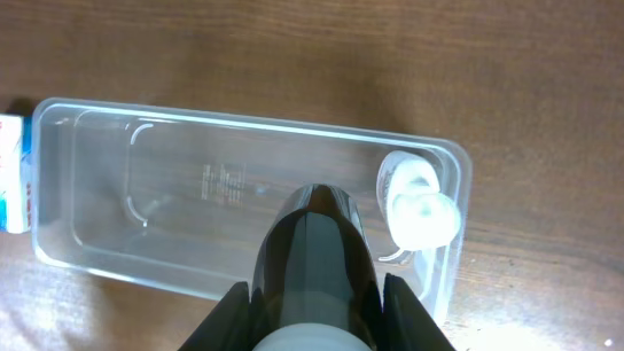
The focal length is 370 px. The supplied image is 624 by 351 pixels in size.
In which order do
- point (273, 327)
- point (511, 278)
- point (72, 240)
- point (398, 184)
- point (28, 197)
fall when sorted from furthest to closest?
point (28, 197) > point (511, 278) > point (72, 240) > point (398, 184) > point (273, 327)

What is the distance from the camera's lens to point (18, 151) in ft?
1.195

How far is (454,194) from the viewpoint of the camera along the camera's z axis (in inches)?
9.56

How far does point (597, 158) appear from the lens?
31.5cm

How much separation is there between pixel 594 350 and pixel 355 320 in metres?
0.369

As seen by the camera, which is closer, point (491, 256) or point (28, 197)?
point (491, 256)

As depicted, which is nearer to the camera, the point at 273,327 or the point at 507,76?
the point at 273,327

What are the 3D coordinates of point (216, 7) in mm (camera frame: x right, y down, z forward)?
(-91, -160, 345)

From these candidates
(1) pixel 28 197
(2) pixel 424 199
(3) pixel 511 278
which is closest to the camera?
(2) pixel 424 199

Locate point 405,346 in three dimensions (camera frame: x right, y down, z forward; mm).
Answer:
(17, 31, 69)

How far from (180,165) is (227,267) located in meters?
0.113

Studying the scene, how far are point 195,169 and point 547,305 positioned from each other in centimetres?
34.7

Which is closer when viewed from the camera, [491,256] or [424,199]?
[424,199]

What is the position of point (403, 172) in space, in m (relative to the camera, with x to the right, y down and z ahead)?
(0.059, -0.002, 0.242)

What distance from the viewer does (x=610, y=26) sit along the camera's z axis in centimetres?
30.2

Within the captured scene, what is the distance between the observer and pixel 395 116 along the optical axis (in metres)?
0.334

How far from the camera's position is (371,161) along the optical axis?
34.2cm

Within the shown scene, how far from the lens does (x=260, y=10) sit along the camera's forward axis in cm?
34.0

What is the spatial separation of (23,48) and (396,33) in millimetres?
386

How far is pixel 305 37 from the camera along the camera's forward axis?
337 millimetres

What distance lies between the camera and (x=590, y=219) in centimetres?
32.2

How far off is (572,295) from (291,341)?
0.357 meters

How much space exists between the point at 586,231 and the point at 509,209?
0.211 ft
